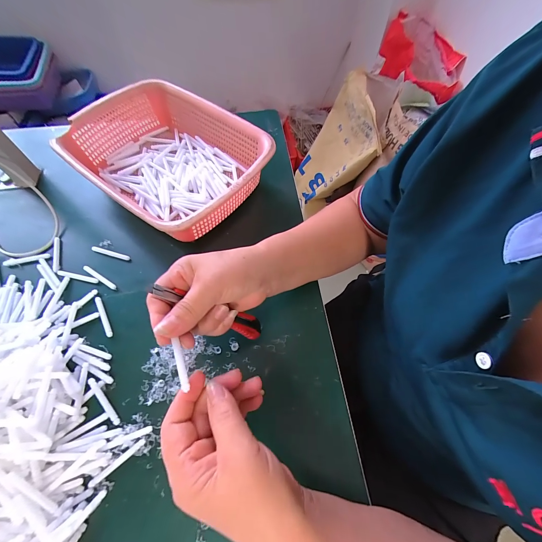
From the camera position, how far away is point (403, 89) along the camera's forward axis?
0.872m

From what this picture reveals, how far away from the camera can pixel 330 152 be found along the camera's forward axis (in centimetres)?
111.6

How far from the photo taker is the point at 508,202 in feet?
0.550

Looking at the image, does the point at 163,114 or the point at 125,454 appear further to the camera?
the point at 163,114

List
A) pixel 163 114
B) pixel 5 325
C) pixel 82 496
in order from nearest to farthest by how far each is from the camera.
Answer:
pixel 82 496
pixel 5 325
pixel 163 114

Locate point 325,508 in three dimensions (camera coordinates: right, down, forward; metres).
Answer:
(0.042, 0.183, 0.200)

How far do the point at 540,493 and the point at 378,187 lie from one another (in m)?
0.268

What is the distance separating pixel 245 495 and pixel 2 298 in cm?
38.1

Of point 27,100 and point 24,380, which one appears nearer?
point 24,380

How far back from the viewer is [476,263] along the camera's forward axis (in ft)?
0.608

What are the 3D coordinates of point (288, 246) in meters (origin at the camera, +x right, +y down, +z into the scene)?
(0.019, -0.027, 0.285)

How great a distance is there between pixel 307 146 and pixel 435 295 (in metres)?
1.317

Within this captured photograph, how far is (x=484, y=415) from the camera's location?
0.177m

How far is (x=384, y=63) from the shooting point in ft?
3.420

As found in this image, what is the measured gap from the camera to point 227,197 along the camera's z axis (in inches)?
12.89

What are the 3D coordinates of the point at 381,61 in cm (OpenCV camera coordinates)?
(44.5, -84.6, 105.2)

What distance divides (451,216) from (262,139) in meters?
0.278

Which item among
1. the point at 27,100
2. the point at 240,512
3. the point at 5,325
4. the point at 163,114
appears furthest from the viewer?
the point at 27,100

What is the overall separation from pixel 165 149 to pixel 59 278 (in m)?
0.264

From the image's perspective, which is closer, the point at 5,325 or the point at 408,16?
the point at 5,325

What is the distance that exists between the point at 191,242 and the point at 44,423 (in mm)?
249

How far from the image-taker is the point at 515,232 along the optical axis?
0.140 metres

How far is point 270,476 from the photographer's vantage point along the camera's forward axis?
0.174 m
